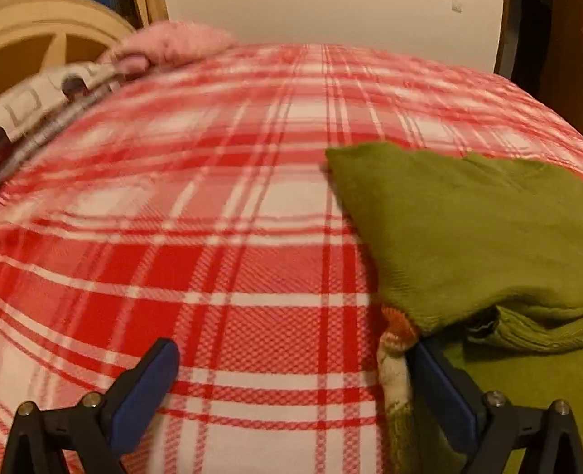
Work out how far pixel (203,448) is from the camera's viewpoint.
Somewhere near 8.2 centimetres.

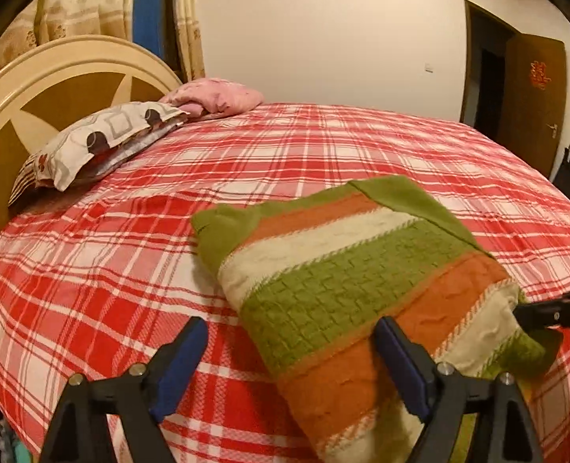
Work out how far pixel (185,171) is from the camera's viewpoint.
Somewhere near 41.2 centimetres.

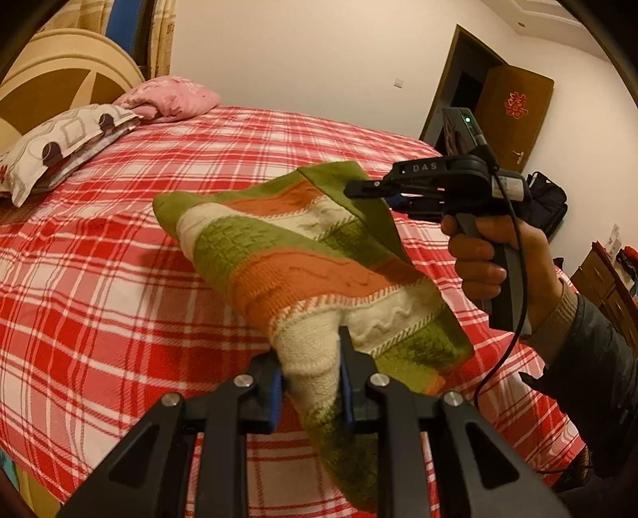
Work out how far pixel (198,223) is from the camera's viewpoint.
Somewhere near 14.9 centimetres.

